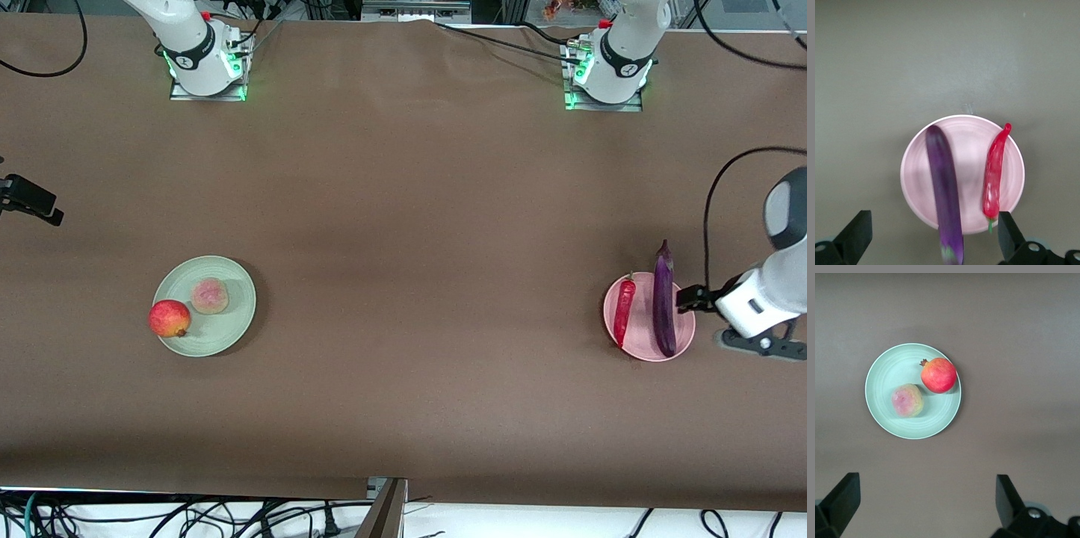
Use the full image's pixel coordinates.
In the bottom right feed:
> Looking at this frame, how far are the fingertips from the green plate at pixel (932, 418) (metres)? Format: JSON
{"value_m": 0.406}
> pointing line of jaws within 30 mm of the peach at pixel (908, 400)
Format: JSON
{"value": false}
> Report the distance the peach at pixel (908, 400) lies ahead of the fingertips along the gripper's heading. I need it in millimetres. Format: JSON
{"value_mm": 345}
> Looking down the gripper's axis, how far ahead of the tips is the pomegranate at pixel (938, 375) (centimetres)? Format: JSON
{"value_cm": 33.2}
